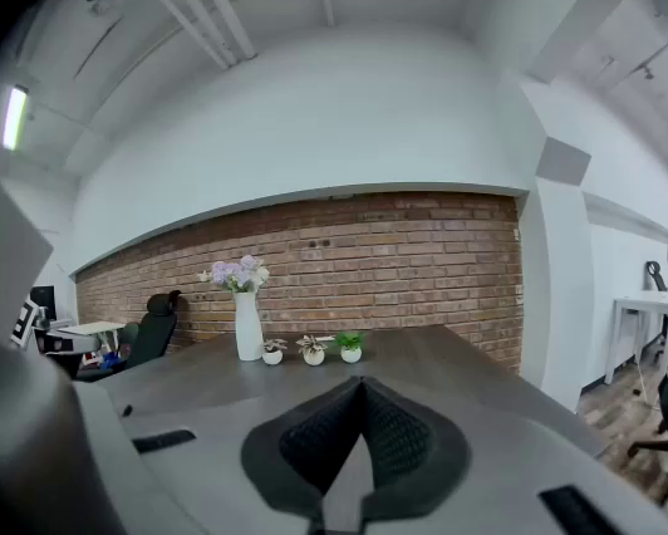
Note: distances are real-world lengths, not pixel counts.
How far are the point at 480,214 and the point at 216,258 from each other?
147.8 centimetres

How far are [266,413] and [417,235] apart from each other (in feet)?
2.898

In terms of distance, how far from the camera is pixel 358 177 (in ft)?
2.577

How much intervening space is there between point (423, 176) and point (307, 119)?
649 mm

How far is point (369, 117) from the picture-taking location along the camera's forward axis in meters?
0.792

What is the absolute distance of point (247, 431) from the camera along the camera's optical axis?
254 millimetres

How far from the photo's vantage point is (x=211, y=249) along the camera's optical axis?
1.076 metres

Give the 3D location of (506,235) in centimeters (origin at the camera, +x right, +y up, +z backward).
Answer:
(89.0, 18.9, -75.2)

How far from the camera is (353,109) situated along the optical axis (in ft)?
2.661

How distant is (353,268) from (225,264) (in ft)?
1.797

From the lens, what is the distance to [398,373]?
42.0 centimetres

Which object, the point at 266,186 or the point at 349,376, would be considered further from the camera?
the point at 266,186

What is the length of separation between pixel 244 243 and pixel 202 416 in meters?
0.888

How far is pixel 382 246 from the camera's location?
88.1cm

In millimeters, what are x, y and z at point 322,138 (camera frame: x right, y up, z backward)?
(-70, 615, -830)

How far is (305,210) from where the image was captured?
970 millimetres

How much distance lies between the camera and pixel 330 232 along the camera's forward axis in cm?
93.6

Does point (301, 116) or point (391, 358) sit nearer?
point (391, 358)

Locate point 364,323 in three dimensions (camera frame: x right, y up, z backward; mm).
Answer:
(144, -267, -870)

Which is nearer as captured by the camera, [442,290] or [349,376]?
[349,376]

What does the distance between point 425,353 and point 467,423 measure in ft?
1.063

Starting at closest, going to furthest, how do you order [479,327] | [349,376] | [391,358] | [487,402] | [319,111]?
[487,402] → [349,376] → [391,358] → [479,327] → [319,111]

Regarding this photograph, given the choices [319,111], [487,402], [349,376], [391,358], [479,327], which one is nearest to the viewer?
[487,402]
